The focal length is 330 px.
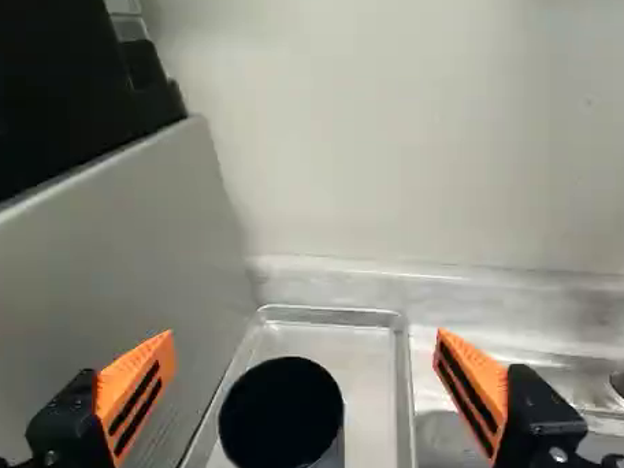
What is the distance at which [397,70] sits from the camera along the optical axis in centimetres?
35.6

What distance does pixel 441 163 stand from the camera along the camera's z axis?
1.290 ft

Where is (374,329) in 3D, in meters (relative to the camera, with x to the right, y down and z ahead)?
(0.093, 0.143, 0.483)

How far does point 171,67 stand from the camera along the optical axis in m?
0.407

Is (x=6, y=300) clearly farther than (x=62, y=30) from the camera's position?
No

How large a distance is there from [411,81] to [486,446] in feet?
1.110

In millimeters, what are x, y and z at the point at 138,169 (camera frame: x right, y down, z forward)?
(-140, -52, 265)

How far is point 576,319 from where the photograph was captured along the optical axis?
42.2 centimetres

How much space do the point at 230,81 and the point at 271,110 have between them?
0.057 m

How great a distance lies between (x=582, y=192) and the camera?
1.226ft

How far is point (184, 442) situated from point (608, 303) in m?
0.526

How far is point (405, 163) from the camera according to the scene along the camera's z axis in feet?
1.321

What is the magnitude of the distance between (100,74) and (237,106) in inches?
7.21

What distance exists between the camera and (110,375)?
5.06 inches

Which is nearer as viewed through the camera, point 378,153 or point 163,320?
point 163,320

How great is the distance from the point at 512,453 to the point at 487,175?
0.340 metres

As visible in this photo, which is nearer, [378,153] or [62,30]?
[62,30]

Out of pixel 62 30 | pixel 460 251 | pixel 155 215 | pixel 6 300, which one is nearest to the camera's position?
pixel 6 300

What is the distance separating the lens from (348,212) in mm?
454

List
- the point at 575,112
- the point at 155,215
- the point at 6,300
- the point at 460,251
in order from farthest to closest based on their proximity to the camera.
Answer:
the point at 460,251
the point at 575,112
the point at 155,215
the point at 6,300

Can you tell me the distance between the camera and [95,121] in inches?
9.53

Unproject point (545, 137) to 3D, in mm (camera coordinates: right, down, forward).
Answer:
(242, -99, 356)

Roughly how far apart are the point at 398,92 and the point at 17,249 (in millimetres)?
357
